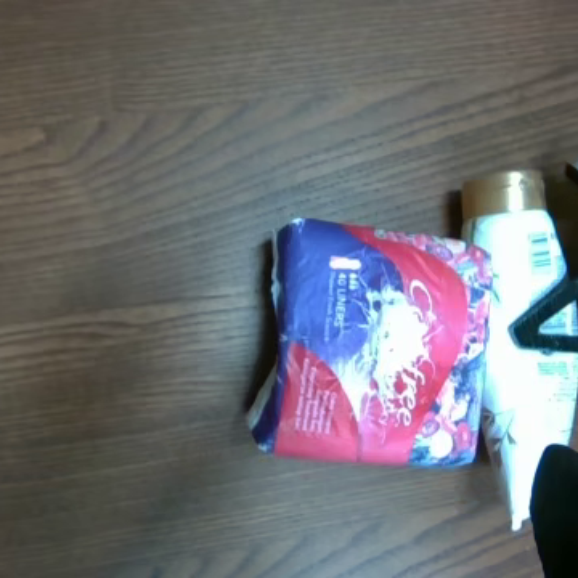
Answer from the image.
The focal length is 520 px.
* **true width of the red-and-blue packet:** 4.6 inches.
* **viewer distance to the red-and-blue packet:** 11.0 inches.
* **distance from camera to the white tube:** 12.2 inches.
